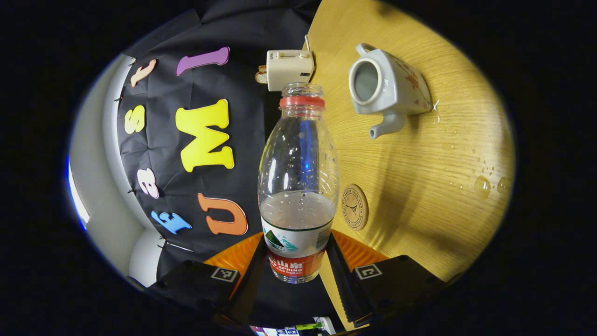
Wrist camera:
Q1. what depth is the surface at 326,157 at
Tell me briefly.
A1. Close to 4 inches.

Q2. Depth ordering question: the surface at 292,78 in front of the surface at 301,154 relative to the camera? Reply YES or NO.
A2. NO

Q3. please estimate depth for the surface at 242,122
Answer in a sentence.
A3. It's 21 inches away.

Q4. What's the range from the camera to the surface at 183,112? Tell me briefly.
A4. Somewhere near 19 inches.

